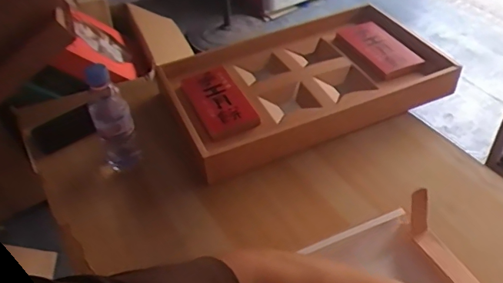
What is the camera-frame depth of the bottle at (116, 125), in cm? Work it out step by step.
Edge pixels: (98, 63), (123, 170)
Physical size across the line of sight ~ 16.5 cm
Size in pixels = sqrt((123 - 98)**2 + (170 - 63)**2) = 110 px
Focal length ~ 480 px
Depth = focal length * physical size / size in pixels = 480 * 16.5 / 110 = 72.0 cm
